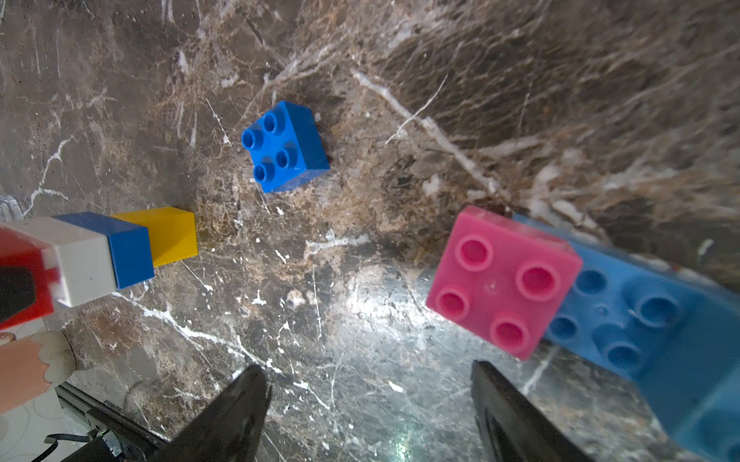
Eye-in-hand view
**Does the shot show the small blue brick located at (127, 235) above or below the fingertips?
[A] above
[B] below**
A

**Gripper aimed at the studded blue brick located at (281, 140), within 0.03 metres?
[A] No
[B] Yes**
A

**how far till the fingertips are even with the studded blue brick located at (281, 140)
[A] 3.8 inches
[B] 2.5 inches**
B

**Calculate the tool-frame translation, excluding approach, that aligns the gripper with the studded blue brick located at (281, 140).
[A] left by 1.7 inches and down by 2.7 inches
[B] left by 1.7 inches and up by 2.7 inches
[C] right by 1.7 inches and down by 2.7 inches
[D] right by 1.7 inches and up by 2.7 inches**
B

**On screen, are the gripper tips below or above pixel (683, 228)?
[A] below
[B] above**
A

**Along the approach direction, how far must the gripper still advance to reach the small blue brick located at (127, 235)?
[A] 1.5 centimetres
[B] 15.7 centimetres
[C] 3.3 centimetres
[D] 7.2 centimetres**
D

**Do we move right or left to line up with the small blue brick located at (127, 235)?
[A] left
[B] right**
A

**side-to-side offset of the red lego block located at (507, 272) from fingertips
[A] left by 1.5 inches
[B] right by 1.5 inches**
B

